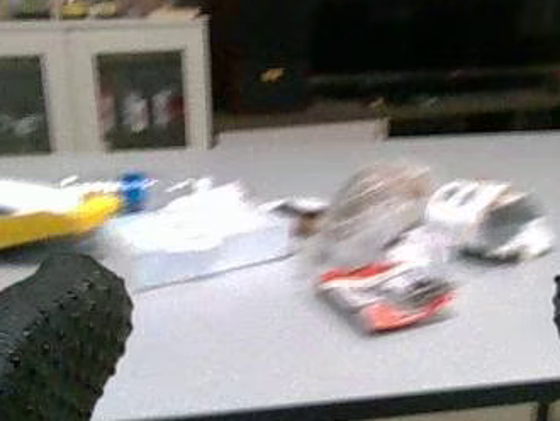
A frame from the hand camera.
**camera to the spot at (455, 240) distance pls
Give it in millimetres. Just the number.**
545

**Tell me if the spot at (284, 196) is beyond 600 millimetres from the camera.**
Yep

**Say which is nearer to the lens: the spot at (111, 345) or the spot at (14, 252).**
spot at (111, 345)

**Determine the distance from the spot at (243, 386) to the spot at (26, 250). Give it in millimetres. Just the number.**
289

**Estimate the true distance between the spot at (457, 262) and the spot at (111, 345). Give it in millimetres. Just the number.**
476

